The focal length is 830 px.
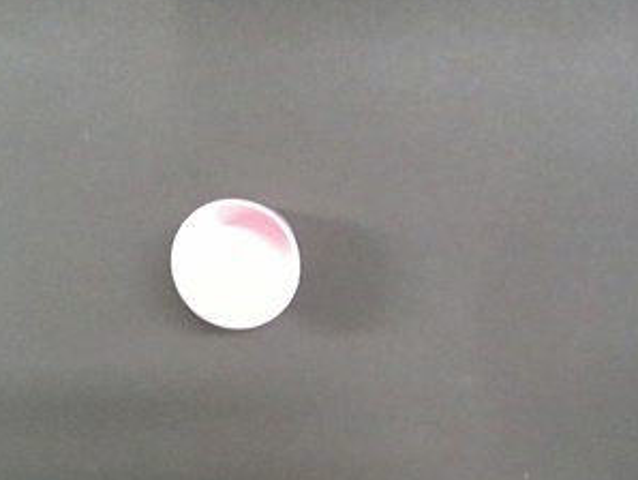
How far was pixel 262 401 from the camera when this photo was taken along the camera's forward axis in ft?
1.937

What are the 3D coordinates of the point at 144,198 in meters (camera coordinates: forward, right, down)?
(0.582, -0.118, -0.027)

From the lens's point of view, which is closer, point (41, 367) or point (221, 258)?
point (221, 258)

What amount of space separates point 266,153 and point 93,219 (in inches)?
5.06

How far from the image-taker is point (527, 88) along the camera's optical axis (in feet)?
1.833

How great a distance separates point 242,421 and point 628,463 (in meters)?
0.282

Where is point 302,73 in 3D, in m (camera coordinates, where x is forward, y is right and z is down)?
(0.568, -0.010, -0.109)

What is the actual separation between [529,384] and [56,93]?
0.381 m

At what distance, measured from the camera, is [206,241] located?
1.816ft

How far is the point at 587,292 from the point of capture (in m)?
0.568

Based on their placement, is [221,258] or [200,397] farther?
[200,397]

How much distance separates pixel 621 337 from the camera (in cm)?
56.9

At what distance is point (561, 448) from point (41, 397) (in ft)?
1.239

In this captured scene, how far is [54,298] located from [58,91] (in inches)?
5.57

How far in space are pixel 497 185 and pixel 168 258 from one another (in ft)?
0.762

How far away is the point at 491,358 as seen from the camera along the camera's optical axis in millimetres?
577

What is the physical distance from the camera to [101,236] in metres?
0.587

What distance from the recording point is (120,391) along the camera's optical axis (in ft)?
1.956

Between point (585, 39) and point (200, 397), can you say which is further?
point (200, 397)

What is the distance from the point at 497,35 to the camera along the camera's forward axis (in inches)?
21.92

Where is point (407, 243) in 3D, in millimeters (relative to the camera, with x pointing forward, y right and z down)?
(573, 62, 3)
